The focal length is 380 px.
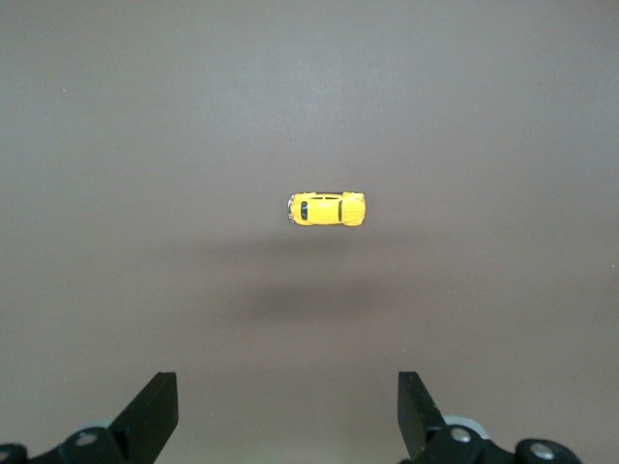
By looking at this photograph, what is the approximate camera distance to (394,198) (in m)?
0.55

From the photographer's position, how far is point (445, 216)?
0.55 metres

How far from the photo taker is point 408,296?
0.58 metres

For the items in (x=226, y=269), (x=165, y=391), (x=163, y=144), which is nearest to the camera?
(x=165, y=391)

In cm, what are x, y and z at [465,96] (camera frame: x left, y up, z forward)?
(-21.3, 19.5, 51.7)

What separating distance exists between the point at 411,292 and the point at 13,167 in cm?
60.9

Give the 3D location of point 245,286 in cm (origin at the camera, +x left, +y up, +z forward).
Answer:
(10.3, -7.7, 57.2)

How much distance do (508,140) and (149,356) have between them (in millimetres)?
635

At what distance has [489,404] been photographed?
0.62 m

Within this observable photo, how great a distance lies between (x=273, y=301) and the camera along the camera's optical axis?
0.58 metres

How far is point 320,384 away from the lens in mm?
611

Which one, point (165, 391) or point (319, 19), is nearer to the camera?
point (165, 391)

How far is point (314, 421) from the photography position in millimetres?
626

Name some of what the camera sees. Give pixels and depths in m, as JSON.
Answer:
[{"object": "car", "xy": [328, 209], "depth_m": 0.516}]

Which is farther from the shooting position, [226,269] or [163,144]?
[226,269]

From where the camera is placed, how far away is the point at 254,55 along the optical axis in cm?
50.2

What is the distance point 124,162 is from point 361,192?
13.42 inches

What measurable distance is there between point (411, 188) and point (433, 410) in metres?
0.46
